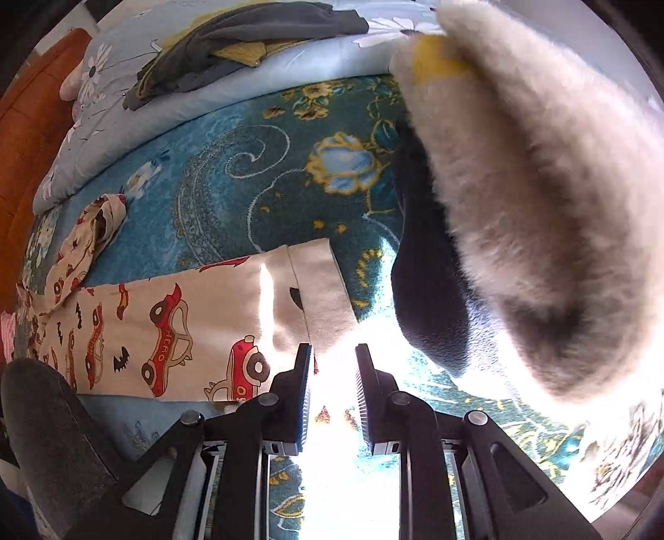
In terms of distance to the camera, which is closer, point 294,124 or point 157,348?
point 157,348

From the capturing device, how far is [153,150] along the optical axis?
31.2 centimetres

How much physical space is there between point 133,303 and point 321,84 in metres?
0.37

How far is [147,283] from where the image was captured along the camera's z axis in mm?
231

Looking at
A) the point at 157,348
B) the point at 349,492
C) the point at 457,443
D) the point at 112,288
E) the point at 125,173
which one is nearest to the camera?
the point at 457,443

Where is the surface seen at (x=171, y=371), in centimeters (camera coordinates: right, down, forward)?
(-14.9, 8.0, 19.6)

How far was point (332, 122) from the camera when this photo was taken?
0.809 ft

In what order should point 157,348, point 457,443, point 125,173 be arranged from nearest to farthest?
point 457,443 → point 157,348 → point 125,173

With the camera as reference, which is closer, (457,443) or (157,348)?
(457,443)

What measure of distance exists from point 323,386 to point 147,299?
20.7cm

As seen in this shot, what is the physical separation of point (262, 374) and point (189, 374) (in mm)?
74

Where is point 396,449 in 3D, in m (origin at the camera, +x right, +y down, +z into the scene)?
(0.020, 0.051, 0.065)

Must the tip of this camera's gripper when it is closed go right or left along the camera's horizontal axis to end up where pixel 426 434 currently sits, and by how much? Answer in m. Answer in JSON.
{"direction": "right", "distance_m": 0.026}

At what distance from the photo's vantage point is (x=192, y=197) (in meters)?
0.25

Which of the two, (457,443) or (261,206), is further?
(261,206)

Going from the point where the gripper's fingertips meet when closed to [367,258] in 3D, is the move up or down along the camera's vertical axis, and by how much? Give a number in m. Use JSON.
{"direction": "up", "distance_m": 0.057}

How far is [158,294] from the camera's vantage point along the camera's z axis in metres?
0.22

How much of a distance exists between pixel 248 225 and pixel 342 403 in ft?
0.56

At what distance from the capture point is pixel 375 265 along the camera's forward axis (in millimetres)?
190

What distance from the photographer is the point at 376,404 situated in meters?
0.08

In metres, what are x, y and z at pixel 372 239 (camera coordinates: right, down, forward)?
(0.033, -0.036, 0.197)

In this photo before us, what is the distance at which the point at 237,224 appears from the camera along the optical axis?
22.7cm

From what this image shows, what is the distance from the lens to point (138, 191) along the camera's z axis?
28.6cm

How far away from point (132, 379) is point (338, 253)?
256mm

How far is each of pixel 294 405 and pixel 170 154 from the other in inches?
15.48

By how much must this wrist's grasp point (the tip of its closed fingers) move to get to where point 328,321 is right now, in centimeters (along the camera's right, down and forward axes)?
(-0.3, -1.0, 5.6)

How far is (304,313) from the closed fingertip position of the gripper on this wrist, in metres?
0.07
